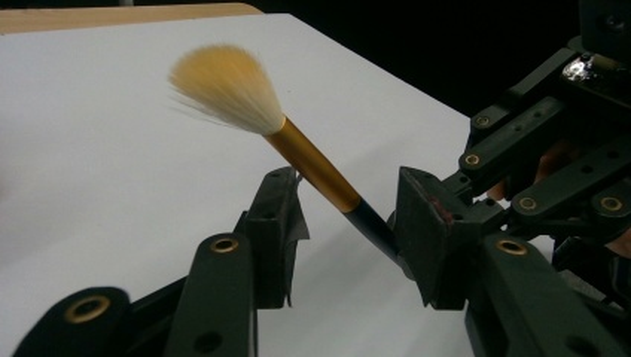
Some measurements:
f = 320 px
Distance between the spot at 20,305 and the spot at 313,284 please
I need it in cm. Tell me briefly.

Approximately 14.7 centimetres.

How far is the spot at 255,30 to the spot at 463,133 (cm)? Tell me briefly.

32.2 centimetres

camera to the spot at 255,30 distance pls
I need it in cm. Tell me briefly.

46.2 centimetres, roughly.

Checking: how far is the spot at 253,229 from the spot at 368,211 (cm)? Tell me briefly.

It comes to 3.9 centimetres.

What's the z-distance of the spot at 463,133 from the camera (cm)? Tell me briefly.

It's about 42.0 centimetres away.

